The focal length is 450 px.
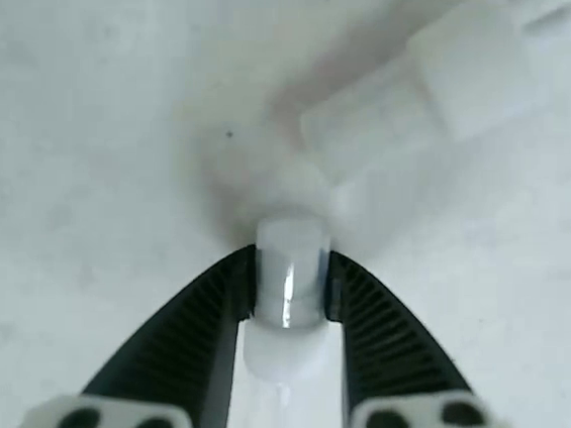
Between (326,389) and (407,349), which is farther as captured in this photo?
(326,389)

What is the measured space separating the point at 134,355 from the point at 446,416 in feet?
0.20

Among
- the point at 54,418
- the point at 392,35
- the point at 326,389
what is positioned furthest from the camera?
the point at 326,389

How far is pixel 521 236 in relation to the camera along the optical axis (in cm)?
13.3

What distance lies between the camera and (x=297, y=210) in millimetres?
135

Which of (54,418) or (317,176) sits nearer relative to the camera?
(54,418)

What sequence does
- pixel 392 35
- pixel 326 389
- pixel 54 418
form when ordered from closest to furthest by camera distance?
pixel 54 418
pixel 392 35
pixel 326 389

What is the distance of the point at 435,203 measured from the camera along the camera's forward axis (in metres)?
0.13

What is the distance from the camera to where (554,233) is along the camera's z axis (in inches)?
5.16

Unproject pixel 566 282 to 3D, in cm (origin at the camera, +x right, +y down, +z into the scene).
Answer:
(8.7, 2.1, 13.7)

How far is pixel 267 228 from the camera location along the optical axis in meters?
0.13

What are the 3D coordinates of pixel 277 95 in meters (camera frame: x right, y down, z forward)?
(-0.002, -0.032, 0.123)

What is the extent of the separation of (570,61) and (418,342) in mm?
81

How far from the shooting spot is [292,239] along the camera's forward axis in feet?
0.41

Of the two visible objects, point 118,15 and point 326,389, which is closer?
point 118,15

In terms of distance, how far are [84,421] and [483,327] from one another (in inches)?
4.74

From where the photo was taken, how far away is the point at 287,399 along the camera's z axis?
0.548 ft

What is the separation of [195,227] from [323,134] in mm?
49

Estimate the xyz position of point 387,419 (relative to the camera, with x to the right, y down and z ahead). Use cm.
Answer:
(1.7, 3.5, 7.7)

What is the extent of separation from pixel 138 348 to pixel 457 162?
0.09 meters

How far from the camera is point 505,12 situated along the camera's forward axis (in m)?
0.11

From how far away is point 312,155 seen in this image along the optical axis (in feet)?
0.42

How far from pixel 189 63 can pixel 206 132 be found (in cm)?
1.9
